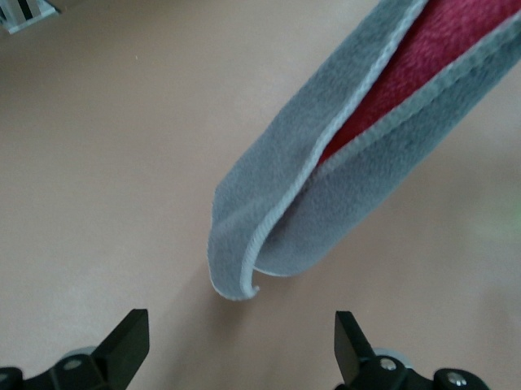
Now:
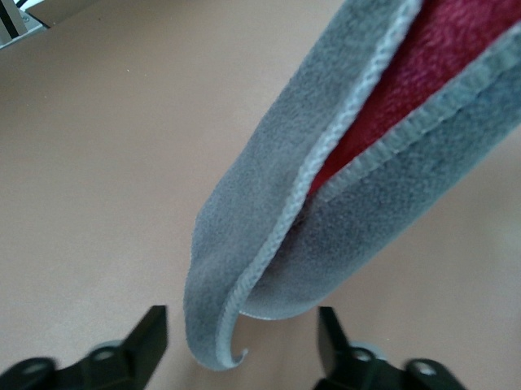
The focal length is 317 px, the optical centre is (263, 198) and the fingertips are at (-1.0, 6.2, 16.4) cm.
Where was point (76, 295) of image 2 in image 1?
[90, 262]
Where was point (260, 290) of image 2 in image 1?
[271, 244]
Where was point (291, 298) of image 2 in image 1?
[297, 251]
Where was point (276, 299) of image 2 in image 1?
[284, 252]
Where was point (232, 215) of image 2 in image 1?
[252, 184]
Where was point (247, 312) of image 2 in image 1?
[258, 266]
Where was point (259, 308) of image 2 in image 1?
[268, 261]
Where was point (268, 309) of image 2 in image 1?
[276, 261]
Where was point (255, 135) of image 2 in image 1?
[275, 120]
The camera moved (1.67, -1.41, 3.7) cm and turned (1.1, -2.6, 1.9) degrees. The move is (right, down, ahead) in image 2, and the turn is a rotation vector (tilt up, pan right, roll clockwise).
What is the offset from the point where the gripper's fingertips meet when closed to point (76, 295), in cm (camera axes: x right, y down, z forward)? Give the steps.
Match in image 1: (90, 262)
Lens distortion: small
With the camera's turn undone = (90, 262) rotated by (-1.1, 2.6, -1.9) degrees = (110, 272)
Disparity in x = 110 - 76 = 34 px
Pixels from centre = 110 - 263 = -153 px
Depth = (focal length · move right - pixels from centre · move ahead) / disparity = (317 · 1.67 - (-153) · 3.7) / 34 = (529.39 - (-566.1)) / 34 = 1095.49 / 34 = 32.2 cm
Right of the camera ≈ -19.3 cm
Down from the camera ≈ 10.0 cm
Offset = (right, down, depth) - fingertips = (-19.3, 10.0, 32.2) - (-1.0, 6.2, 16.4) = (-18.3, 3.8, 15.8) cm
Between the fingers? no
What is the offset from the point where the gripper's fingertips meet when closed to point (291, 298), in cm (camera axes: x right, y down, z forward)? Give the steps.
Match in image 1: (297, 251)
Lens distortion: small
With the camera's turn undone = (297, 251) rotated by (-1.1, 2.6, -1.9) degrees = (314, 256)
Disparity in y = 256 - 298 = -42 px
Pixels from centre = 256 - 198 = 58 px
Depth = (focal length · move down - pixels from centre · move ahead) / disparity = (317 · (-1.41) - 58 · 3.7) / (-42) = (-446.97 - 214.6) / (-42) = -661.57 / (-42) = 15.8 cm
Right of the camera = (x - centre x) · depth / focal length = (291 - 263) · 15.8 / 317 = 1.4 cm
Down from the camera = (y - centre y) · depth / focal length = (298 - 198) · 15.8 / 317 = 5.0 cm
Offset = (right, down, depth) - fingertips = (1.4, 5.0, 15.8) - (-1.0, 6.2, 16.4) = (2.4, -1.2, -0.6) cm
Between the fingers? maybe
